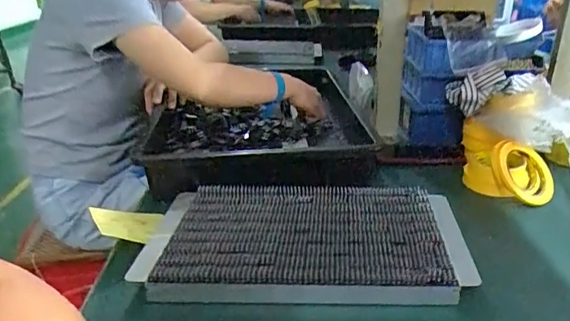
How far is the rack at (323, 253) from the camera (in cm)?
59.0
